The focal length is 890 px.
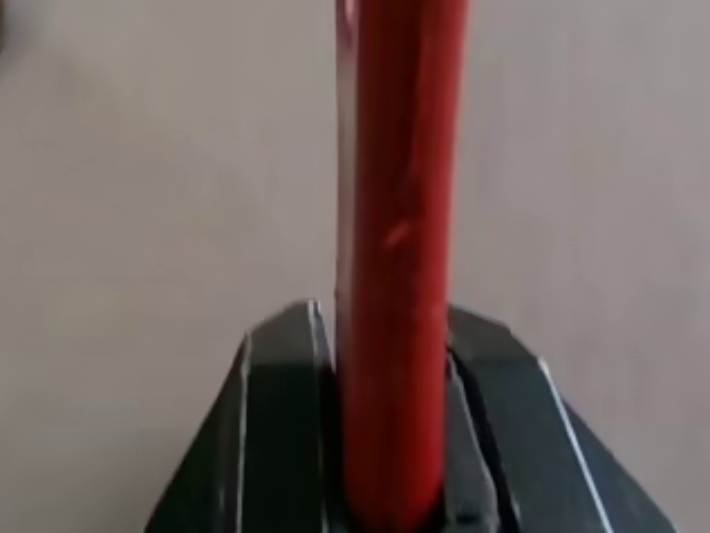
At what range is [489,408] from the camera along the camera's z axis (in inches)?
2.82

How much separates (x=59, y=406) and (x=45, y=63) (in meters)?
0.075

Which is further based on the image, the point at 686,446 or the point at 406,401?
the point at 686,446

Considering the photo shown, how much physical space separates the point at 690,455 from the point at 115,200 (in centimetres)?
8.8

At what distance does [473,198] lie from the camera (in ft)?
0.409

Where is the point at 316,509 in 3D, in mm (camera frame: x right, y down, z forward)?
(-3, 17, 62)

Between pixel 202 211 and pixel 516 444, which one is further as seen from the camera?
pixel 202 211

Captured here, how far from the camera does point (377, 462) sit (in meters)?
0.062

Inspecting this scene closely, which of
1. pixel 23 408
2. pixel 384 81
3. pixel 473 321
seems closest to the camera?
pixel 384 81

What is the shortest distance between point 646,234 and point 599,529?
0.063 m

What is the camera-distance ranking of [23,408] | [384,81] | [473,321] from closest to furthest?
1. [384,81]
2. [473,321]
3. [23,408]

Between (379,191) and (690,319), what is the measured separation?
6.7cm

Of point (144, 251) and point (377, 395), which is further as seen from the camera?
point (144, 251)

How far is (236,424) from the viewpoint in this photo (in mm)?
69

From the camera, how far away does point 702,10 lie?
136 millimetres

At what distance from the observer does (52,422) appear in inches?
4.39

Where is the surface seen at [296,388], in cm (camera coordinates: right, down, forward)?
(-0.5, 1.0, 7.2)

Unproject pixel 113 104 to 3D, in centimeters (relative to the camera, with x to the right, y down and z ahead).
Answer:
(-4.2, -2.8, 15.0)

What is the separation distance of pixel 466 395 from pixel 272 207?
61 millimetres

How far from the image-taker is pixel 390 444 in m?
0.061

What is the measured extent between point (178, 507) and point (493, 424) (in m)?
0.025

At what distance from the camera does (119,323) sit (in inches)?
4.76

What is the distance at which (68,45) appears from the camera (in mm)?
161
